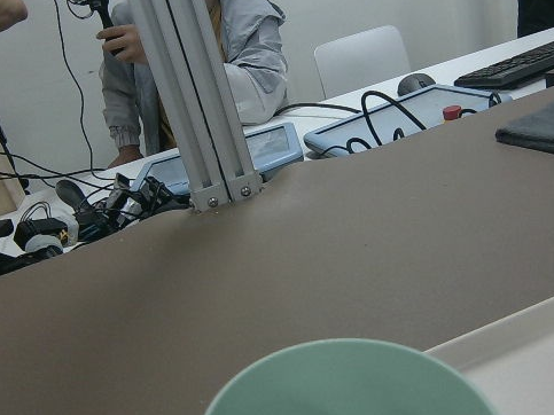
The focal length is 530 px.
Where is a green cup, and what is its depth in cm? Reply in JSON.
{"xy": [324, 401], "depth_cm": 18.9}
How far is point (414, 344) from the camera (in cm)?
28.4
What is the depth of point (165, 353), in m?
0.328
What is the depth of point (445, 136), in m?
0.564
